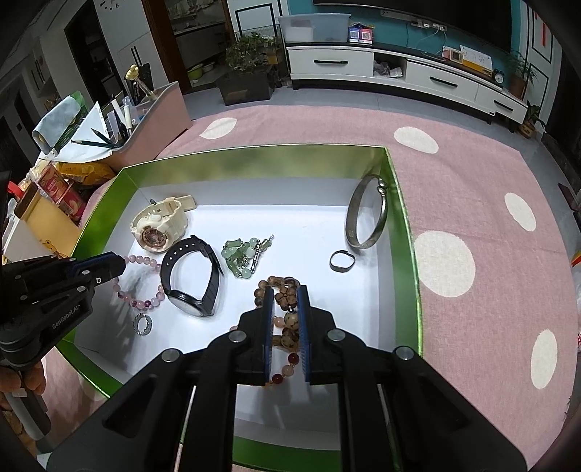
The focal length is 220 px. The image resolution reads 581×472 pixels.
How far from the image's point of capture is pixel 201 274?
7.65 inches

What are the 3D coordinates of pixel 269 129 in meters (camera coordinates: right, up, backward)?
(-0.027, 0.165, -0.319)

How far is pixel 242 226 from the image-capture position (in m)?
0.217

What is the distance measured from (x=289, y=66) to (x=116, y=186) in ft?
5.447

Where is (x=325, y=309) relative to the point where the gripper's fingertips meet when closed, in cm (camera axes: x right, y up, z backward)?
(2.8, -1.9, -3.4)

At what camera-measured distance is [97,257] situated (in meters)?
0.142

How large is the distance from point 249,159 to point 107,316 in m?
0.227

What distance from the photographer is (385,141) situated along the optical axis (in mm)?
271

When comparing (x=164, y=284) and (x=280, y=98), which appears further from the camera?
(x=280, y=98)

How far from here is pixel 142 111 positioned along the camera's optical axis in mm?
315

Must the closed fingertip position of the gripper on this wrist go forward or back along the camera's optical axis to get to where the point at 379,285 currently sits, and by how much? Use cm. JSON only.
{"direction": "forward", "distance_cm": 3.5}

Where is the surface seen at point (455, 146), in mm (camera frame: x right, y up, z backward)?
(263, 140, -255)

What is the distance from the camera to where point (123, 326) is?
168mm

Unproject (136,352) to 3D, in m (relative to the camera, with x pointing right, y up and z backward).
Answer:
(-0.142, -0.110, -0.154)

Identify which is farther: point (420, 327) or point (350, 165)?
point (350, 165)

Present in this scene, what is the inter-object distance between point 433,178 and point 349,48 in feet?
4.779

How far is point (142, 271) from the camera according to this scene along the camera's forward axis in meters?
0.204

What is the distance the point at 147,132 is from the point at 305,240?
324 millimetres

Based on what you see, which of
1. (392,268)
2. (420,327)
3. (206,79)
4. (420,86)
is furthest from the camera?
(206,79)

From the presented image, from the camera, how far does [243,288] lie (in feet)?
0.596

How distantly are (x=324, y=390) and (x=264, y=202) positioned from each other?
17.8 centimetres

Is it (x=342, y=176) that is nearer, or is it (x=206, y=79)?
(x=342, y=176)

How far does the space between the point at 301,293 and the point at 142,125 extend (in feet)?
1.201

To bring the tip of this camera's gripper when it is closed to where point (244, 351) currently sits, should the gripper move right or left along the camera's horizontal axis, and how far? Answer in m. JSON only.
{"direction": "left", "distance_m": 0.017}

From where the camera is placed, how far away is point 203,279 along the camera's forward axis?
19.1 cm

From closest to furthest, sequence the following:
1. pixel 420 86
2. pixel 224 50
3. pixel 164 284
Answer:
pixel 164 284, pixel 420 86, pixel 224 50

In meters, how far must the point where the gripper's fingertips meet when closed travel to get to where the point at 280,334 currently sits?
0.046
